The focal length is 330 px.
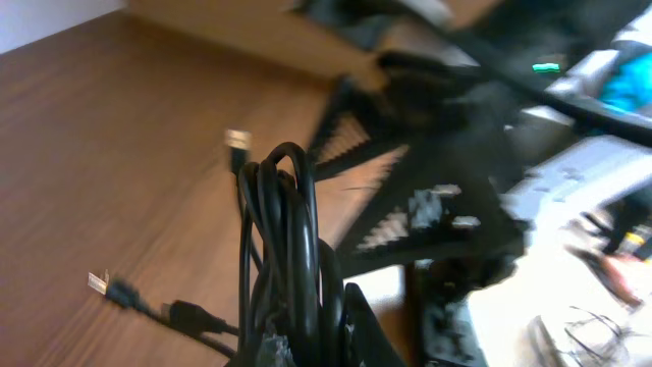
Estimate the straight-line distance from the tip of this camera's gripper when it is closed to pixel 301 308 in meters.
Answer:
0.022

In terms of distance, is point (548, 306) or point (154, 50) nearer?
point (154, 50)

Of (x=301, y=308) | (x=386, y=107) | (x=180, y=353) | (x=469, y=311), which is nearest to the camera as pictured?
(x=301, y=308)

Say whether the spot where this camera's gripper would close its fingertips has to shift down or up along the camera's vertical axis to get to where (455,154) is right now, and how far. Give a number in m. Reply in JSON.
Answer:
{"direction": "up", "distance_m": 0.045}

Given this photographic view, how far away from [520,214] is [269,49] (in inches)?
27.96

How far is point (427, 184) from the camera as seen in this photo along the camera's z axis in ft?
0.419

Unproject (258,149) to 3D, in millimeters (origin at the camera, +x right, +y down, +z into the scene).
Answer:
(-119, -60, 574)

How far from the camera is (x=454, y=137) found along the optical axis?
0.385 ft

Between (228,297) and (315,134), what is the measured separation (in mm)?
243

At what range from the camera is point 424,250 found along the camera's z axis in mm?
149

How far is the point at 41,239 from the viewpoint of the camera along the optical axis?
361 mm

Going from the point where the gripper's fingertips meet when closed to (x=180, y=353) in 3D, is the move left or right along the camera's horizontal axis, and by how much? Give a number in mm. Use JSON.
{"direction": "left", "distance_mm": 141}

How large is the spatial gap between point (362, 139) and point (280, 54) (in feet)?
2.260

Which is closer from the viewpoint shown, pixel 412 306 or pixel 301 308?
pixel 301 308

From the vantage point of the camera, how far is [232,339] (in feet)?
1.121

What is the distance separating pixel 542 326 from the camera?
1.566m

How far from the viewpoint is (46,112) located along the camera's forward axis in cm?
49.7

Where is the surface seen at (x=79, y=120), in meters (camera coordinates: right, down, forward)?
(-0.381, -0.098, 0.505)

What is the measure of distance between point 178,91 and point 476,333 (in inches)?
24.94

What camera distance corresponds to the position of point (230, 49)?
2.705ft

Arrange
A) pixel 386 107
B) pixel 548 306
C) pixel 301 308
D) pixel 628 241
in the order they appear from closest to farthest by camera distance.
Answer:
1. pixel 301 308
2. pixel 386 107
3. pixel 548 306
4. pixel 628 241

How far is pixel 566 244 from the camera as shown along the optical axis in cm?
219.2

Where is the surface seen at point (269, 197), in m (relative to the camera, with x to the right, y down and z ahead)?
(-0.017, 0.004, 0.096)

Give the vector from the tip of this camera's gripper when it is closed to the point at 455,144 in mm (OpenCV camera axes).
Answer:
(47, -48, 23)

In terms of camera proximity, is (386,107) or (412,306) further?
(412,306)

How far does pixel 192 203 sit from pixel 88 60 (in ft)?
1.352

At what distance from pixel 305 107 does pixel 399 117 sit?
51.3 centimetres
